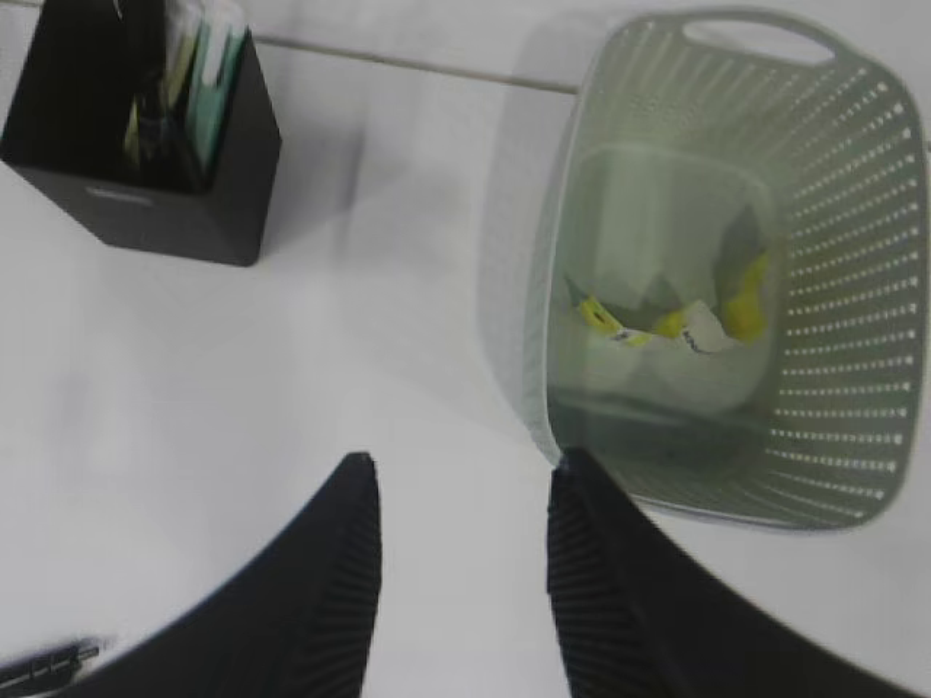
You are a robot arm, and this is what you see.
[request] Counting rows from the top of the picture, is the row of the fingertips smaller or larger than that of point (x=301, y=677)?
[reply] smaller
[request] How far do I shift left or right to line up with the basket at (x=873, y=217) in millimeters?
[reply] 190 millimetres to the right
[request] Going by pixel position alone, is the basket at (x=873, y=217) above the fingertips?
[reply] yes
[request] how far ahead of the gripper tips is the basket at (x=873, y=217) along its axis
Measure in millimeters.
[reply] about 211 millimetres
